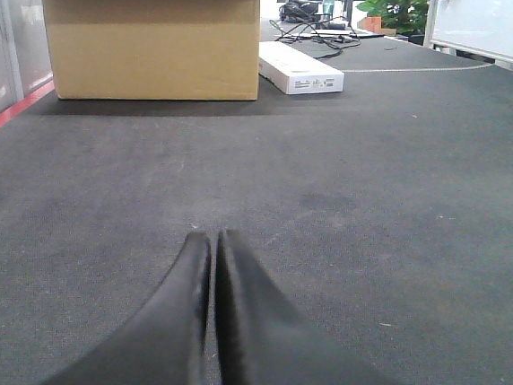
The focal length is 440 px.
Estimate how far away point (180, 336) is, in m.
0.070
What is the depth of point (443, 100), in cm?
98.4
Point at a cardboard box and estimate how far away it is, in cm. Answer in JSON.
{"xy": [127, 41], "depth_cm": 95.1}
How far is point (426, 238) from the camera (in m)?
0.465
